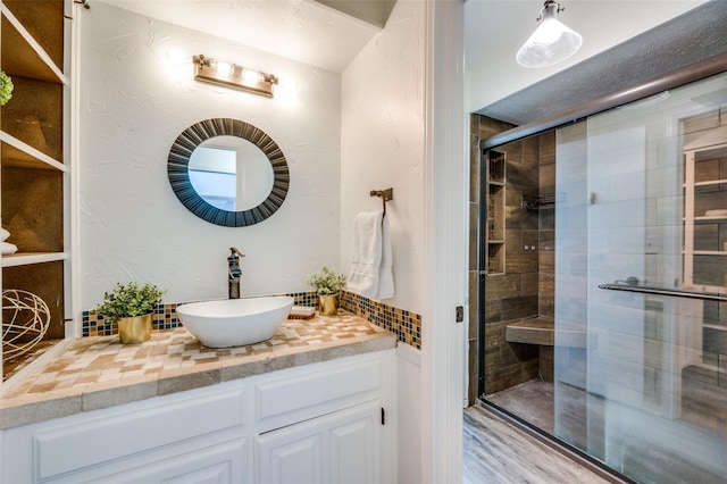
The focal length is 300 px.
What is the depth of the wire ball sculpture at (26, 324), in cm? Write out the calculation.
Edge pixels: (10, 288), (10, 361)
Physical span ≈ 26.6 cm
Span in the image = 361 − 288 = 73 px
Distance = focal length × physical span / span in the image = 300 × 26.6 / 73 = 109.3 cm
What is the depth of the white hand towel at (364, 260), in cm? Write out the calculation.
Edge pixels: (372, 211), (362, 296)
Physical span ≈ 39.2 cm
Span in the image = √((372 − 362)² + (296 − 211)²) = 86 px
Distance = focal length × physical span / span in the image = 300 × 39.2 / 86 = 136.7 cm
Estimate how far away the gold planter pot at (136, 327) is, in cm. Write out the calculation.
Edge pixels: (117, 329), (151, 329)
Physical span ≈ 13.4 cm
Span in the image = 151 − 117 = 34 px
Distance = focal length × physical span / span in the image = 300 × 13.4 / 34 = 118.2 cm
